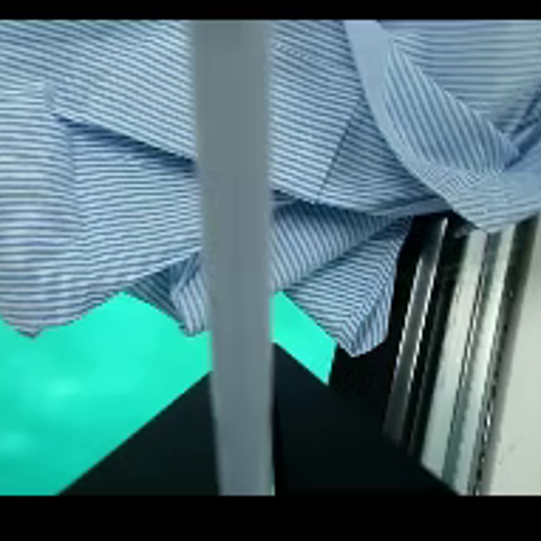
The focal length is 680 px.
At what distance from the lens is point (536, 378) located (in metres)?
0.44

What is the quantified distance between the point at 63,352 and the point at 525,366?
11.45 inches

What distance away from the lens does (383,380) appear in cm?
43.6

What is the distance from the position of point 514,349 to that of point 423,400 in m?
0.07

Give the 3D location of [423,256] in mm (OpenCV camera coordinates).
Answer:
(100, -9, 450)

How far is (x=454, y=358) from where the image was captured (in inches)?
17.35

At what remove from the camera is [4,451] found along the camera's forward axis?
40.1cm

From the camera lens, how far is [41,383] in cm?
41.0

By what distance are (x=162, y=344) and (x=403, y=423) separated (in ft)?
0.52

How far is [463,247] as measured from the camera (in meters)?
0.45

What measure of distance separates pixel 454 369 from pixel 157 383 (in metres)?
0.19

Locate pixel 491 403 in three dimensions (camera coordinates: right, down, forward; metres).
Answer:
(0.140, 0.084, 0.437)

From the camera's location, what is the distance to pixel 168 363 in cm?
41.9

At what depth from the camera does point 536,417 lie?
0.43 m

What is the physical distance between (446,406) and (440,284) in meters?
0.08

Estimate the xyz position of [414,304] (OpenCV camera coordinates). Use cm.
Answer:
(9.3, 2.2, 44.4)

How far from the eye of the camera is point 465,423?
17.09 inches

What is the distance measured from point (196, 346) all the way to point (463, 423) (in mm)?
174
